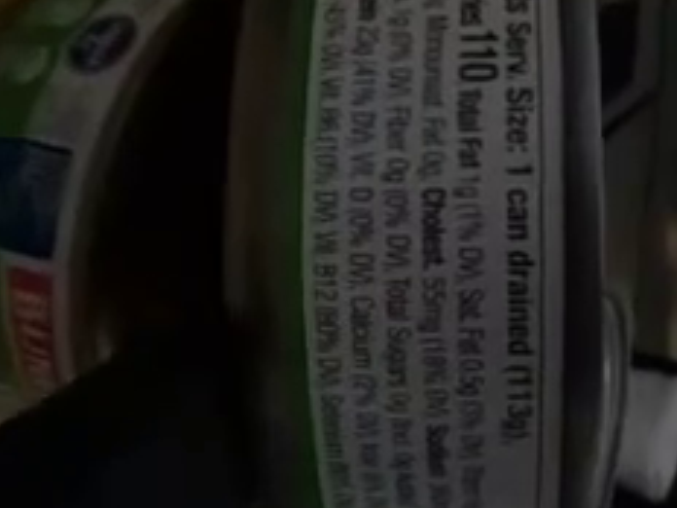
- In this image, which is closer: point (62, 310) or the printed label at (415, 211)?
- the printed label at (415, 211)
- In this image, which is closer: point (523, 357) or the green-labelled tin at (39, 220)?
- point (523, 357)
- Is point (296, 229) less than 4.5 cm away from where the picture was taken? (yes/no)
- no
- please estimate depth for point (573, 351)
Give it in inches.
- 3.6 in
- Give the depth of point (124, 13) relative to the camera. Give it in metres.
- 0.126 m
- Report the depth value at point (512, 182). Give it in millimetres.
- 89 mm
